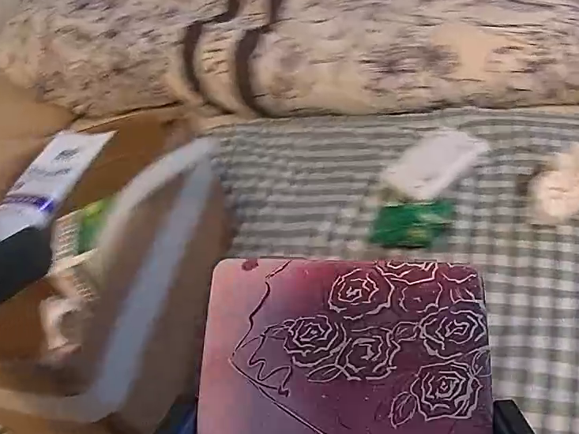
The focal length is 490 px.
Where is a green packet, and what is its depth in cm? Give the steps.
Position in the image: (415, 226)
Edges: (372, 227), (451, 221)
Apparent size = sqrt((451 - 372)**2 + (227 - 221)**2) = 79 px
True size ~ 7.0 cm
Distance from the camera = focal length * true size / apparent size = 490 * 7.0 / 79 = 43.4 cm
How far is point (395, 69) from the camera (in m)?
0.52
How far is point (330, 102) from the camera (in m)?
0.56
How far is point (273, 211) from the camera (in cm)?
50.4
